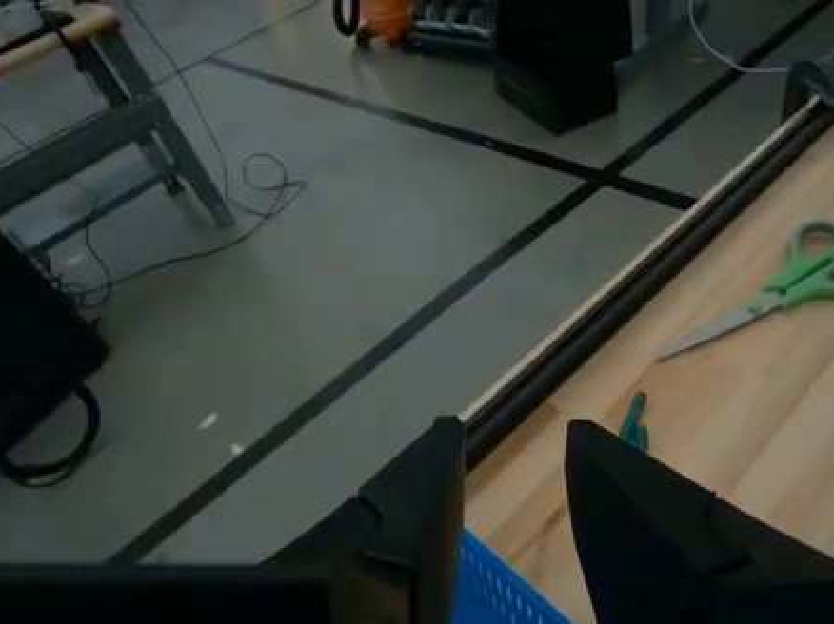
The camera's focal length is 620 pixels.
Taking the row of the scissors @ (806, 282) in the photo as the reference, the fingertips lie below it.
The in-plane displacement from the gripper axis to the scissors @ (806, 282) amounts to 23 cm right and 5 cm down.
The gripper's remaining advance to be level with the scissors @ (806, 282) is 33 cm.
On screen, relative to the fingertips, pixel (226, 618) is lower.
